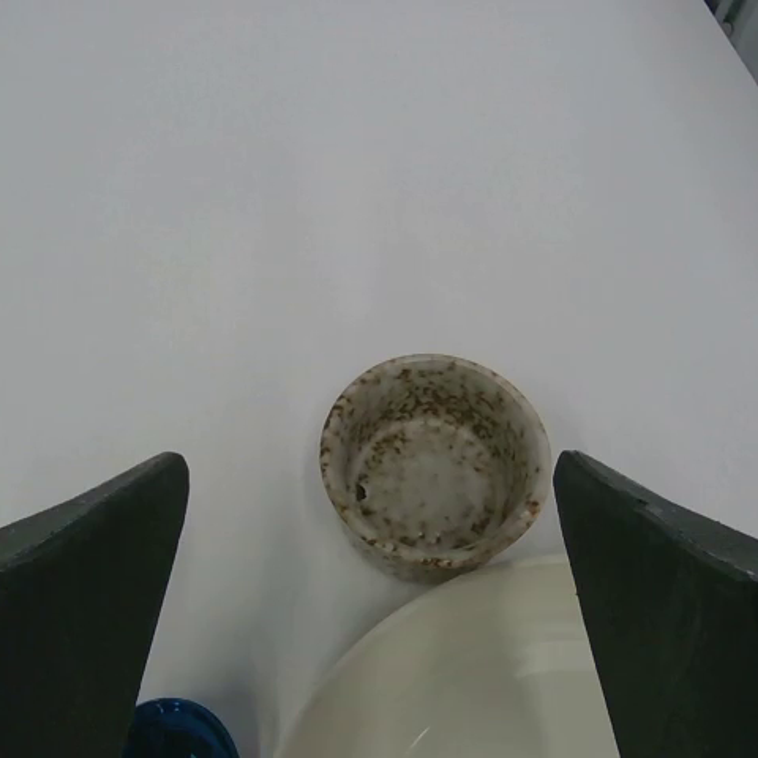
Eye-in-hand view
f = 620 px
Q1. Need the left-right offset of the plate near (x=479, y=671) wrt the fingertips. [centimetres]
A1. 3.3cm to the right

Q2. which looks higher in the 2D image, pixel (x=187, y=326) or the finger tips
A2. pixel (x=187, y=326)

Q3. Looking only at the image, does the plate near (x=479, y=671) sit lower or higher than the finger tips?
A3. lower

